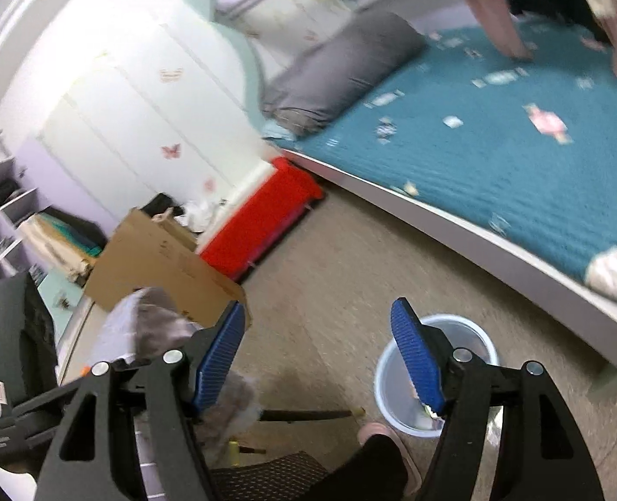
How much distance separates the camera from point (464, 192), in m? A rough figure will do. 0.41 m.
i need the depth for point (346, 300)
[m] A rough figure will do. 1.05 m.
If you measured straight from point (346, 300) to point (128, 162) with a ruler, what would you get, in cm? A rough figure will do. 159 cm.
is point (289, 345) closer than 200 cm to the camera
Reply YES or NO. YES.
